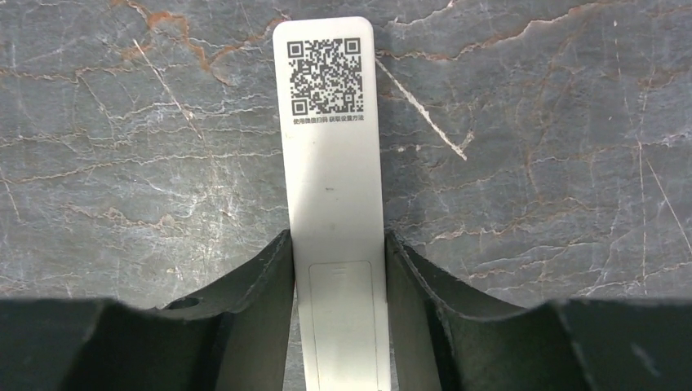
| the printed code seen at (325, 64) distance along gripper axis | 3.2 centimetres |
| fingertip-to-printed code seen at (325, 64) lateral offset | left: 0.5 centimetres |
